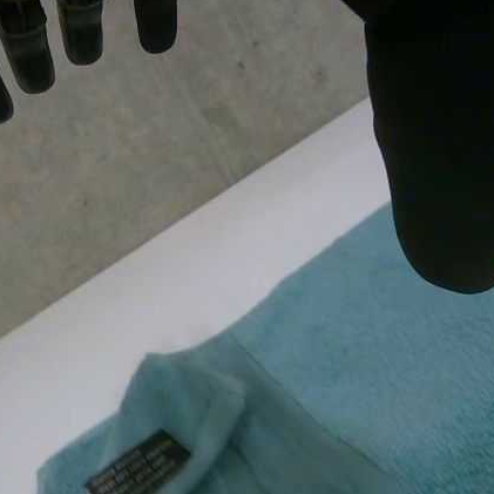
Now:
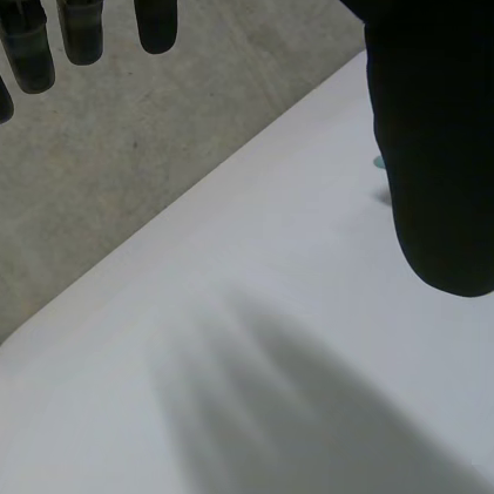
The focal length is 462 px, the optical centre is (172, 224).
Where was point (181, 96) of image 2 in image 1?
[134, 161]
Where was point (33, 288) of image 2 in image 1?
out of view
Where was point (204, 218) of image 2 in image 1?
[142, 283]
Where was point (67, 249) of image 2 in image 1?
[6, 298]
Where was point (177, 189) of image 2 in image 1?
[123, 248]
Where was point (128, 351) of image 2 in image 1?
[44, 416]
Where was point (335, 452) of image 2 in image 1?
out of view
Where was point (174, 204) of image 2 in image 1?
[117, 263]
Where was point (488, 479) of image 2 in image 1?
out of view
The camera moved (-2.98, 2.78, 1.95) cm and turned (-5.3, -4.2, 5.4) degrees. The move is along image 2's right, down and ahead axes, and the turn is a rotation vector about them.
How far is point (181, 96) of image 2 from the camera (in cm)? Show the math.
Same point in image 1: (134, 161)
Lens distortion: small
Corrected for the turn = (134, 161) rotated by (5.3, 4.2, -5.4) degrees = (160, 119)
Disparity in y = 119 - 96 = 23 px
Pixels from centre = 119 - 224 = -105 px
Depth = (focal length * move down - pixels from centre * move ahead) / disparity = (462 * 2.78 - (-105) * 1.95) / 23 = (1284.36 - (-204.75)) / 23 = 1489.11 / 23 = 64.7 cm
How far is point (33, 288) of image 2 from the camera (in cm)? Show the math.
Same point in image 1: out of view, so can't triangulate
Depth by eye ~ 66.9 cm
